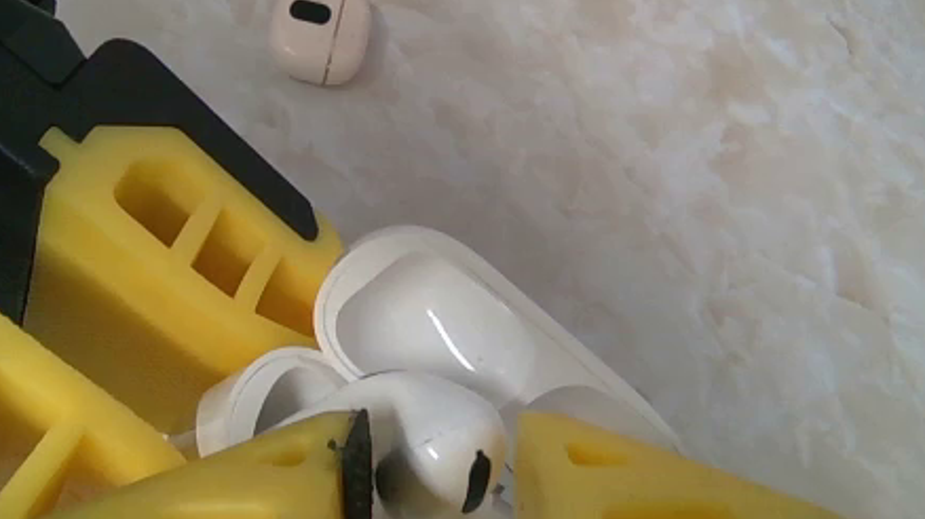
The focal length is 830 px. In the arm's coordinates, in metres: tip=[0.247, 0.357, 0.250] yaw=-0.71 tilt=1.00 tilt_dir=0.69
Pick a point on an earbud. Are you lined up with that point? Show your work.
Earbud: pixel (440, 437)
Where the gripper would land if it went straight down: (439, 453)
Gap right in the image: about -0.001 m
Gap up in the image: about 0.001 m
Image right, in the arm's axes = (cos(yaw), sin(yaw)) = (cos(-0.71), sin(-0.71)) = (0.758, -0.652)
Image up, in the arm's axes = (-sin(yaw), cos(yaw)) = (0.652, 0.758)
Move = gap right * image right + gap up * image up = -0.001 * (0.758, -0.652) + 0.001 * (0.652, 0.758) = (0.000, 0.001) m
New position = tip + move = (0.247, 0.357) + (0.000, 0.001) = (0.247, 0.358) m
Distance to move = sqrt(0.000^2 + 0.001^2) = 0.001 m
Lined up (within 0.02 m)? 0.001 < 0.02, so yes
